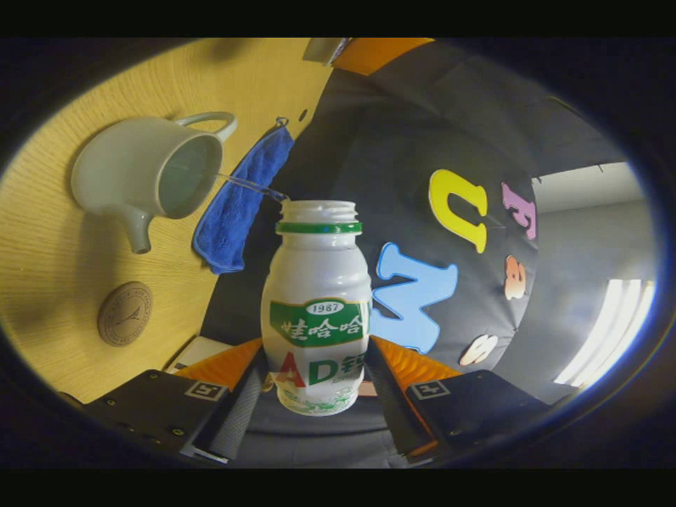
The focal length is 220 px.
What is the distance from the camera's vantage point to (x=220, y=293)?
450 mm

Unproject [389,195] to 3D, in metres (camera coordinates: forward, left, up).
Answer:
(0.552, -0.146, 0.181)

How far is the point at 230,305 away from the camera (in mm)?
454

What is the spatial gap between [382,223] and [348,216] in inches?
18.36

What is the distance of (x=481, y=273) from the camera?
0.598m

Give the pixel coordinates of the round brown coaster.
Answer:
(125, 313)

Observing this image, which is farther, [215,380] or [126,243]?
[126,243]

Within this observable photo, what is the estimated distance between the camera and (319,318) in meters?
0.092

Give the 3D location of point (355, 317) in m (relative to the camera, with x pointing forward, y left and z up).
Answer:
(0.099, -0.009, -0.035)

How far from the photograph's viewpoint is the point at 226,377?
7.4cm

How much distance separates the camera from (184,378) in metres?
0.056

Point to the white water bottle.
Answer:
(317, 317)

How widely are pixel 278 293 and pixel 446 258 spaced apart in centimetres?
60.4

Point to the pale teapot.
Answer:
[148, 179]

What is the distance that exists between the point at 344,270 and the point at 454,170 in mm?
696

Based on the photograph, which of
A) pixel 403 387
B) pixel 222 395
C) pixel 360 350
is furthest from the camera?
pixel 360 350

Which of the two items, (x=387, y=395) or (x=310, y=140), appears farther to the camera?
(x=310, y=140)

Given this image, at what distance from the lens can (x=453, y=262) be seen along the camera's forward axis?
58.5 centimetres

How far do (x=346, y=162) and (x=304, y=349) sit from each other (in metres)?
0.552

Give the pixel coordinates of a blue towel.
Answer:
[239,204]

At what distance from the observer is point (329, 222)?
0.095 metres
